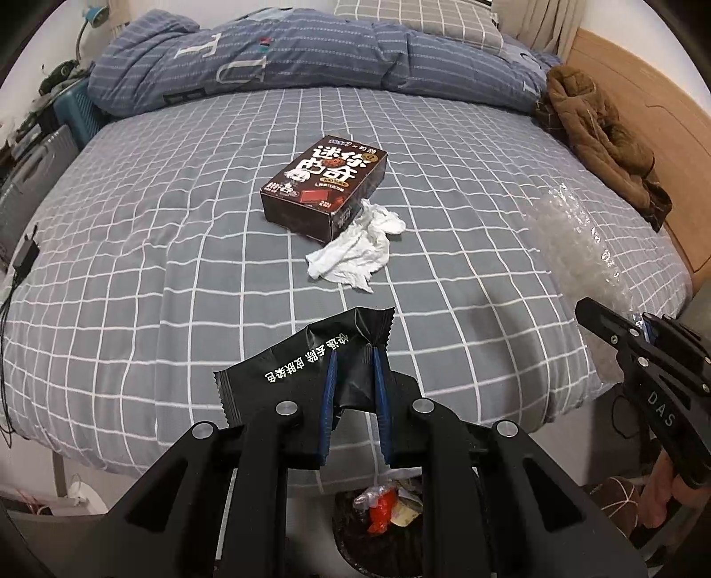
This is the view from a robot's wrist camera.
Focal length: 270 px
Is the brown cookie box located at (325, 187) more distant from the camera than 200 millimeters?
yes
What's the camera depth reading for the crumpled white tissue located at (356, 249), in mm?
approx. 276 millimeters
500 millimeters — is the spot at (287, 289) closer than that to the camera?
yes
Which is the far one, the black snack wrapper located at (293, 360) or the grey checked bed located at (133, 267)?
the grey checked bed
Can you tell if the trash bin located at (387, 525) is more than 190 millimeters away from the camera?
yes
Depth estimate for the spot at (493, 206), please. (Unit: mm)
approx. 355 millimeters
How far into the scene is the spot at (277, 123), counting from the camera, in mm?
approx. 465 millimeters
